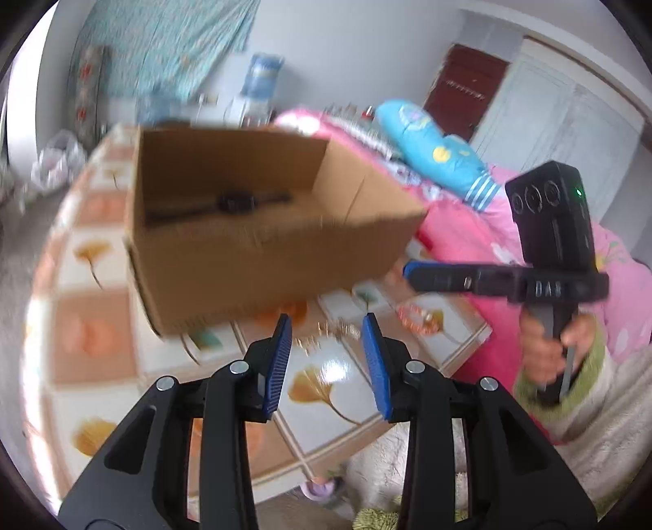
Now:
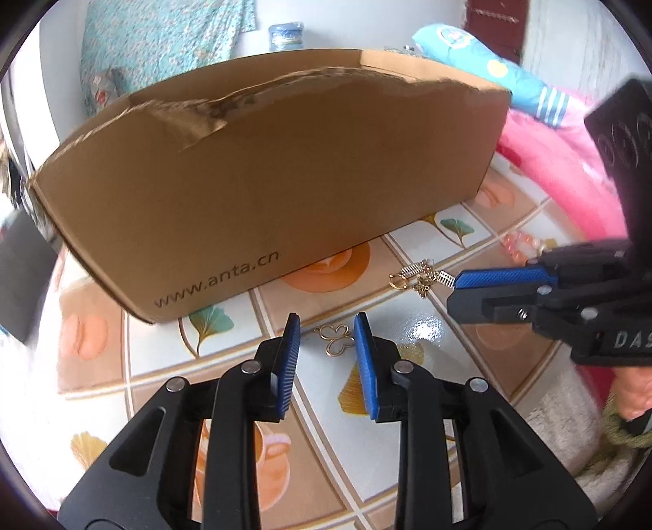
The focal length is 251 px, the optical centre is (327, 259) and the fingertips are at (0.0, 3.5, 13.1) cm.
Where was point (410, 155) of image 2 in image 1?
[343, 257]
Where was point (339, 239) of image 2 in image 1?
[290, 298]
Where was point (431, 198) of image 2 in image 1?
[351, 277]
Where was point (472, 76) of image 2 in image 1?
[403, 195]
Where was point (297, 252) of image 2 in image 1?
[265, 303]
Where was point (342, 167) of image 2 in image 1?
[305, 264]
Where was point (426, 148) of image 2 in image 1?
[354, 253]
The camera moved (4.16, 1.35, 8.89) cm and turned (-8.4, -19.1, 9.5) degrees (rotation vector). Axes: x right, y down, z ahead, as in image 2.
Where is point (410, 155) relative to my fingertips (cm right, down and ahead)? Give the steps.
Match in image 1: (343, 257)
Lens distortion: too large to triangulate
Depth by eye ≈ 12.8 cm
Right of the camera ≈ 4.7 cm
Down from the camera ≈ -5.9 cm
Offset = (right, down, depth) − fingertips = (4.7, -5.9, 12.8) − (0.0, 3.5, 13.1) = (4.7, -9.4, -0.3) cm
Between the fingers? no
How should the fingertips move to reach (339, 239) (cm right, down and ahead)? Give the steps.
Match in image 1: (290, 298)
Lens distortion: small
With the camera's turn undone = (290, 298) rotated by (8.4, 19.1, -9.5) degrees = (378, 259)
Parallax in x = 378 − 339 = 39 px
Pixels from centre = 378 − 327 = 51 px
Depth = (focal length × move right − pixels from centre × move ahead) / parallax = (251 × 4.16 − 51 × 8.89) / 39 = (1044.16 − 453.39) / 39 = 590.77 / 39 = 15.1 cm
Right of the camera = (x − centre x) × depth / focal length = (339 − 327) × 15.1 / 251 = 0.7 cm
Down from the camera = (y − centre y) × depth / focal length = (239 − 259) × 15.1 / 251 = -1.2 cm
Offset = (right, down, depth) − fingertips = (0.7, -1.2, 15.1) − (0.0, 3.5, 13.1) = (0.7, -4.7, 2.0) cm
Between the fingers? no
